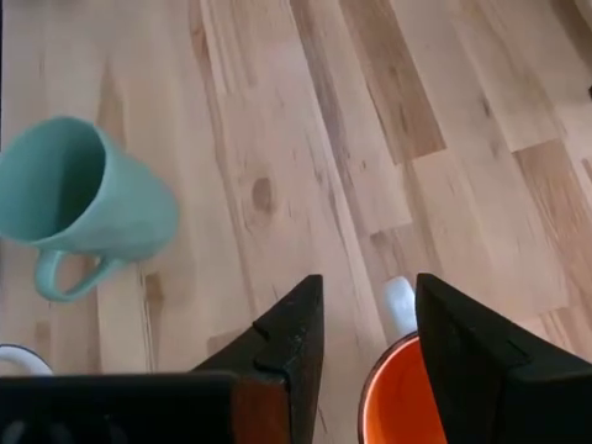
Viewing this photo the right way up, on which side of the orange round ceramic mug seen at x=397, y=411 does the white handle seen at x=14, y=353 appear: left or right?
left
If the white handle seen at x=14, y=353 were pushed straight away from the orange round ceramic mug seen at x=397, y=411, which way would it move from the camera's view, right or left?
left
